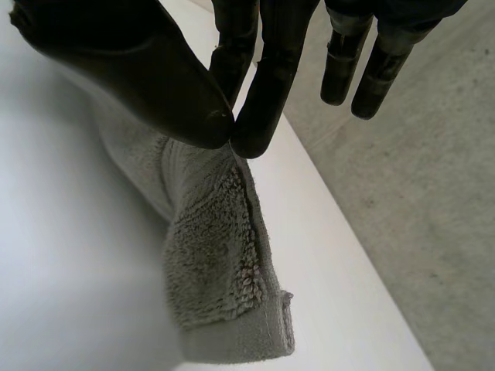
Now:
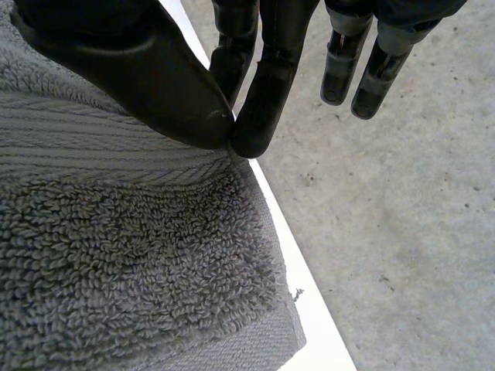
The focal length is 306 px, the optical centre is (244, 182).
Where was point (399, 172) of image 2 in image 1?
[439, 195]
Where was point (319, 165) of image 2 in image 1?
[376, 191]
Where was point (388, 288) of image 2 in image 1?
[438, 283]
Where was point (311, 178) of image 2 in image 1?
[371, 201]
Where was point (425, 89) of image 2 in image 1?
[454, 130]
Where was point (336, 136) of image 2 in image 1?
[387, 169]
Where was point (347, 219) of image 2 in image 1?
[401, 231]
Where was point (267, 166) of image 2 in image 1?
[337, 194]
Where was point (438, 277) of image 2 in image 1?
[477, 274]
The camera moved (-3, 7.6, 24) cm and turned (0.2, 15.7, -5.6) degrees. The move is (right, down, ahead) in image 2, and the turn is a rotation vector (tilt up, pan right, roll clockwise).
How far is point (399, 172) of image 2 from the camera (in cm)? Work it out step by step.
Same point in image 1: (439, 195)
Lens distortion: small
Without the rotation = (439, 195) rotated by (-0.2, -15.7, 5.6) degrees = (335, 207)
Parallax in x = 335 - 399 = -64 px
Pixels from centre = 335 - 244 = 91 px
Depth = (focal length * move right - pixels from centre * move ahead) / parallax = (306 * (-3) - 91 * 24) / (-64) = (-918 - 2184) / (-64) = -3102 / (-64) = 48.5 cm
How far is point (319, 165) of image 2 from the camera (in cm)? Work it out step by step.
Same point in image 1: (376, 191)
Lens distortion: small
Without the rotation = (376, 191) rotated by (-0.2, -15.7, 5.6) degrees = (284, 199)
Parallax in x = 284 - 319 = -35 px
Pixels from centre = 284 - 244 = 40 px
Depth = (focal length * move right - pixels from centre * move ahead) / parallax = (306 * (-3) - 40 * 24) / (-35) = (-918 - 960) / (-35) = -1878 / (-35) = 53.7 cm
